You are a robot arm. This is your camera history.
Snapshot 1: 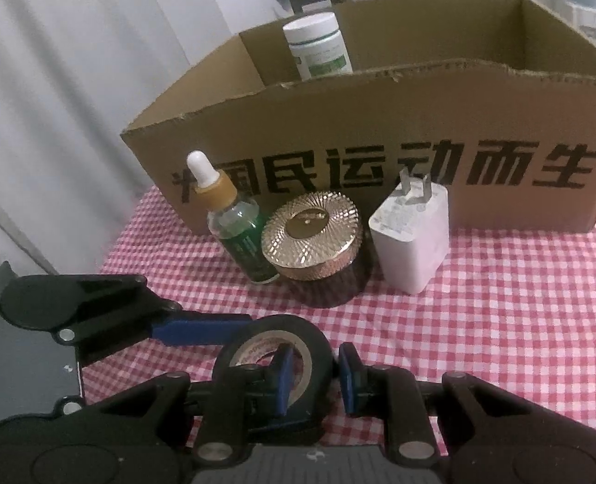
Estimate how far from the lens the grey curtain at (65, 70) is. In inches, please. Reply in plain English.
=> The camera is separated from the grey curtain at (65, 70) by 33.5 inches.
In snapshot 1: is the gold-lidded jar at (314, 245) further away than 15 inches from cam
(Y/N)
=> N
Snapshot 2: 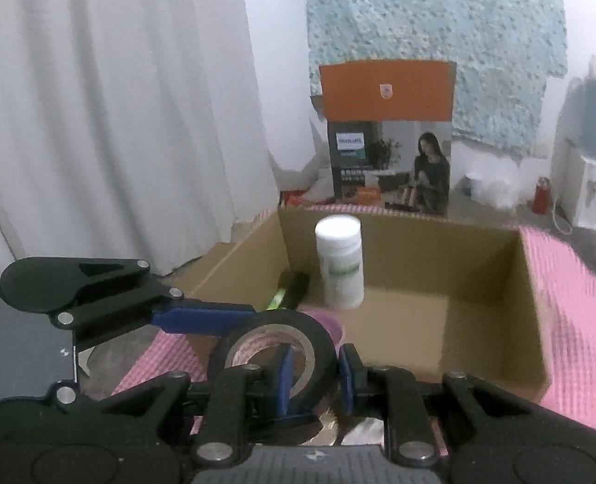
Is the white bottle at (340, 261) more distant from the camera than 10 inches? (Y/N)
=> Y
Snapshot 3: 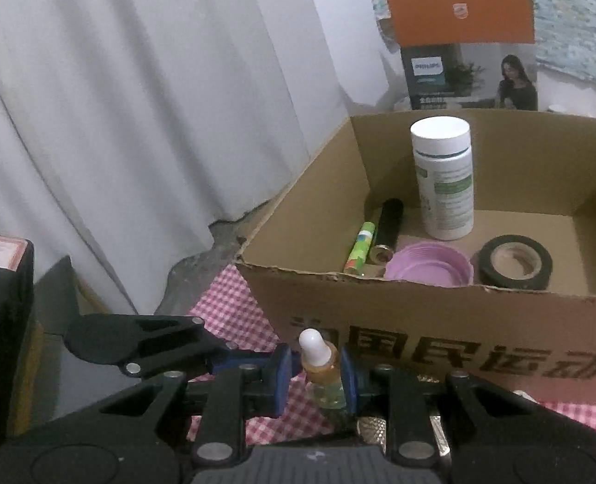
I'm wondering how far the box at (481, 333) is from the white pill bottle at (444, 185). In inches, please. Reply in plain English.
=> A straight line from the white pill bottle at (444, 185) to the box at (481, 333) would be 6.4 inches long.
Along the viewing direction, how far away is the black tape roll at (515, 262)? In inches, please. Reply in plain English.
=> The range from the camera to the black tape roll at (515, 262) is 9.8 inches.
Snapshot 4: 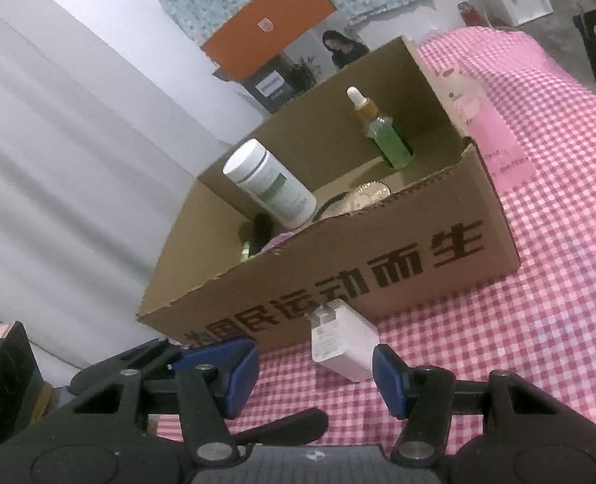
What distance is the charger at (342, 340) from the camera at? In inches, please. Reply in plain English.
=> In camera coordinates, the charger at (342, 340) has a depth of 8.7 inches.
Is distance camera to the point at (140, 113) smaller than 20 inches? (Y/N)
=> N
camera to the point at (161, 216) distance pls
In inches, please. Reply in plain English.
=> The scene depth at the point at (161, 216) is 54.4 inches.
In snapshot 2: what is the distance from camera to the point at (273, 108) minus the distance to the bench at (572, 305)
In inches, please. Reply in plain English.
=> Seen from the camera, the point at (273, 108) lies further off than the bench at (572, 305) by about 44.1 inches.
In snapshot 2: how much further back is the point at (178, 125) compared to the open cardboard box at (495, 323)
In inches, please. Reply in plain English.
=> Seen from the camera, the point at (178, 125) lies further off than the open cardboard box at (495, 323) by about 36.7 inches.
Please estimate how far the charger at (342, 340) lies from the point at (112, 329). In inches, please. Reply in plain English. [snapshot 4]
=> The distance from the charger at (342, 340) to the point at (112, 329) is 45.7 inches.
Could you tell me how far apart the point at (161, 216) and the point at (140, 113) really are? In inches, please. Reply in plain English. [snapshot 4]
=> As the crow flies, the point at (161, 216) to the point at (140, 113) is 19.0 inches.
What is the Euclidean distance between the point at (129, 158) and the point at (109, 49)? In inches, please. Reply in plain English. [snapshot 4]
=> distance from the point at (129, 158) to the point at (109, 49) is roughly 19.6 inches
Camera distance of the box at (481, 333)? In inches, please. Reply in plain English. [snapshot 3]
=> The camera sees the box at (481, 333) at a depth of 5.2 inches.
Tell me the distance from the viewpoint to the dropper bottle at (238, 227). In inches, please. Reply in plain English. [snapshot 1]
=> The dropper bottle at (238, 227) has a depth from the camera of 7.4 inches.
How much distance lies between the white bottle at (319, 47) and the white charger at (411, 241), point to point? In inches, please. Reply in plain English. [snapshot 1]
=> A string stretched from the white bottle at (319, 47) to the white charger at (411, 241) would measure 8.6 inches.
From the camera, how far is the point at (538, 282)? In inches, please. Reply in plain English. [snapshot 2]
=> The range from the camera to the point at (538, 282) is 14.8 inches.
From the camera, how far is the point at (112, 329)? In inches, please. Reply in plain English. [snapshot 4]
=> The image puts the point at (112, 329) at a depth of 43.4 inches.
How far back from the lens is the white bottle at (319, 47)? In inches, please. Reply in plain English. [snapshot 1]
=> The camera's distance to the white bottle at (319, 47) comes out to 10.8 inches.
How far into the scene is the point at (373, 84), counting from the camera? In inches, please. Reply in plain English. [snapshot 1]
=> Relative to the camera, the point at (373, 84) sits at a depth of 5.5 inches.
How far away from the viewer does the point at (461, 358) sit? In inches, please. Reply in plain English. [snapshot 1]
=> The distance between the lens and the point at (461, 358) is 5.8 inches.
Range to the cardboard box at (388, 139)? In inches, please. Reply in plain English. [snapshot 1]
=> From where the picture was taken, the cardboard box at (388, 139) is about 6.3 inches away.
